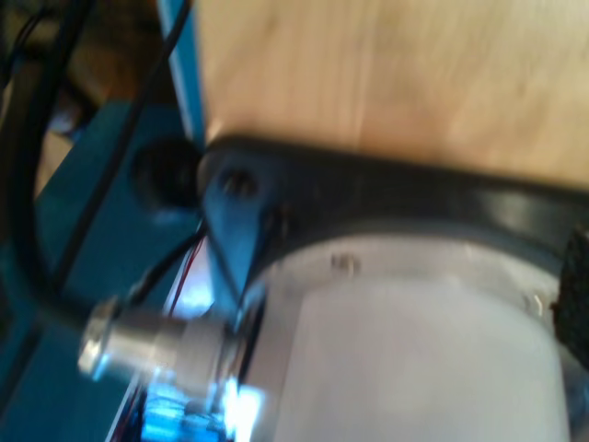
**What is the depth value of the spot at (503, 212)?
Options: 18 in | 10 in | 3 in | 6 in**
6 in

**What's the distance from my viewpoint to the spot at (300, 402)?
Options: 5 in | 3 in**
5 in

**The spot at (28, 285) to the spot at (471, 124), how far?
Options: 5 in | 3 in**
5 in

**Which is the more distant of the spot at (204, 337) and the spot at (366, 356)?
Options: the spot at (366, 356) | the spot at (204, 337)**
the spot at (204, 337)

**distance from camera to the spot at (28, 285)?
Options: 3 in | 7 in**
7 in

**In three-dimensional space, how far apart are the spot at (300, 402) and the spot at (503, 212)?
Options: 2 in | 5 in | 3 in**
3 in

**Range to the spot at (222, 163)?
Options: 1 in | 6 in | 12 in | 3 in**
6 in

